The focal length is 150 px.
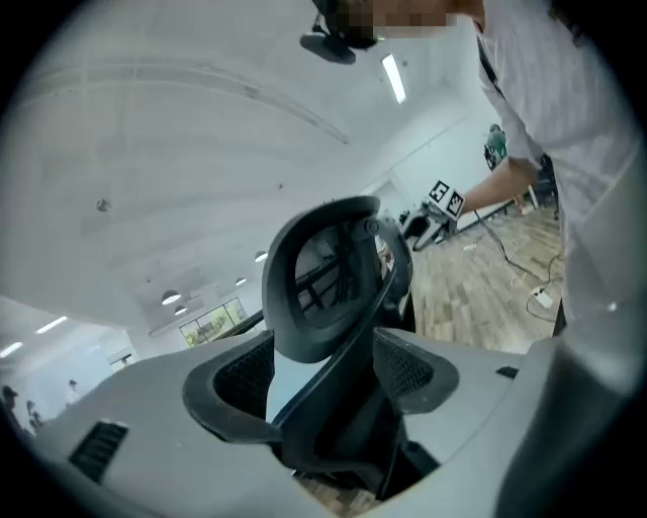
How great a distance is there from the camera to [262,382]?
7.2 centimetres

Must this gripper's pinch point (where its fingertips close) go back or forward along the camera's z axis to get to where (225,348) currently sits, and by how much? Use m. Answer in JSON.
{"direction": "back", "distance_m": 0.052}

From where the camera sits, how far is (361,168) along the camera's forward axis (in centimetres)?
404.9

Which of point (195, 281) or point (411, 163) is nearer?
point (411, 163)

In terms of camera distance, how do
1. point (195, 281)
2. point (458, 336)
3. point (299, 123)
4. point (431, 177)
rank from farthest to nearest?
point (195, 281) > point (431, 177) > point (299, 123) > point (458, 336)

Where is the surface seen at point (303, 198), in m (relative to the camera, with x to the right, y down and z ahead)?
(-0.736, -2.123, 5.249)

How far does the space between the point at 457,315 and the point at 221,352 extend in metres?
2.029

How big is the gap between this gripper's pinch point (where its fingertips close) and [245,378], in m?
0.070

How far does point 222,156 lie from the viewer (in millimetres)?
2380

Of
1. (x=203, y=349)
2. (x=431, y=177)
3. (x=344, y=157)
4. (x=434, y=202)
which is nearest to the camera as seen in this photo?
(x=203, y=349)

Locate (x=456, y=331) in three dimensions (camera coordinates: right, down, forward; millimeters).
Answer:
(1274, 710, 1119)

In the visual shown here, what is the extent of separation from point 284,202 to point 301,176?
1227 mm

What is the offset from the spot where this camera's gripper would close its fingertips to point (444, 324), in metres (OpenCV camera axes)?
(1.281, 0.661, 1.210)

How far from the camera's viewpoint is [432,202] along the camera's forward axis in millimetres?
356

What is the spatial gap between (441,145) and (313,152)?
3.469 metres

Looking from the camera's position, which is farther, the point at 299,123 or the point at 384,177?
the point at 384,177

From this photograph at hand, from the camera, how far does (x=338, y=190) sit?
4.618 meters

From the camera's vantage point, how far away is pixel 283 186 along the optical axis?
180.63 inches

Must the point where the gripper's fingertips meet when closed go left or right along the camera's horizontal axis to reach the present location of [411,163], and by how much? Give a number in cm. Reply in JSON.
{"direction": "right", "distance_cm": 235.3}

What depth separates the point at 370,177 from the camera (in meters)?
4.051

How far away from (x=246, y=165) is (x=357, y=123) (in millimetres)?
3163

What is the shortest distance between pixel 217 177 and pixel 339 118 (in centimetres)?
316.9

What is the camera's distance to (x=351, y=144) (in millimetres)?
3876

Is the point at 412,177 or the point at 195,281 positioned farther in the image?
the point at 195,281

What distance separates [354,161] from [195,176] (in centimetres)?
407.2

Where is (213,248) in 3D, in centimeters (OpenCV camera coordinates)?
(-387.9, -33.5, 468.7)

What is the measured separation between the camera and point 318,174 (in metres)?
4.669
